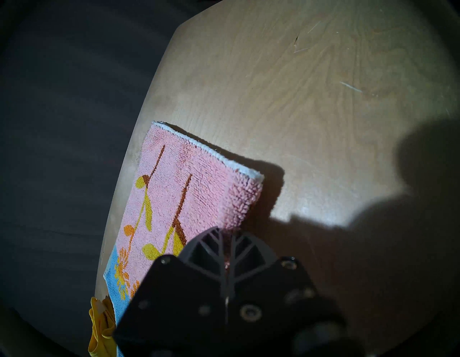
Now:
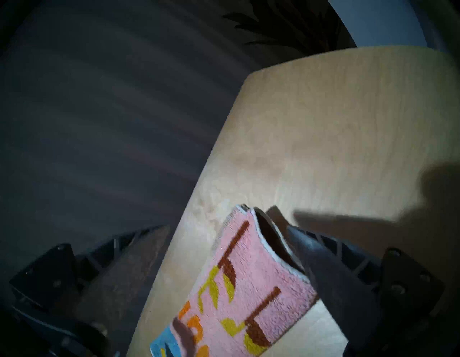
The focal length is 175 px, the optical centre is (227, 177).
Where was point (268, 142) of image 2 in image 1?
[173, 83]
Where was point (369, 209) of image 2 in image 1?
[211, 119]
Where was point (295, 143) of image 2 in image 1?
[186, 80]
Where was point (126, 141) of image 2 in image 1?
[82, 103]
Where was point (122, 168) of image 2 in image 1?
[79, 130]
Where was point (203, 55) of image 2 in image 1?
[155, 14]
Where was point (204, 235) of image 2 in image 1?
[132, 172]
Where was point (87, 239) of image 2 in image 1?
[55, 202]
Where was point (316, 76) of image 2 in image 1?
[210, 21]
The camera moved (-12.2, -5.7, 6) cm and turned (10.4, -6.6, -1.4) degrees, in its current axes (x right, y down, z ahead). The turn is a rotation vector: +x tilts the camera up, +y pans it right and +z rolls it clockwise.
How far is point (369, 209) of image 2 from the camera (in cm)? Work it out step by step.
Match in image 1: (211, 119)
Lens distortion: too large to triangulate
Depth by eye ≈ 14.1 cm
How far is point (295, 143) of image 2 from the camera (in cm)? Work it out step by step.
Match in image 1: (186, 80)
Lens distortion: small
With the camera's turn undone = (186, 80) rotated by (-10.4, 6.6, 1.4) degrees = (211, 119)
Parallax in x = 211 − 295 = -84 px
Pixels from centre = 211 − 227 = -16 px
Depth = (focal length × move right − pixels from centre × move ahead) ÷ parallax = (175 × (-12.2) − (-16) × 6) ÷ (-84) = (-2135 − (-96)) ÷ (-84) = -2039 ÷ (-84) = 24.3 cm
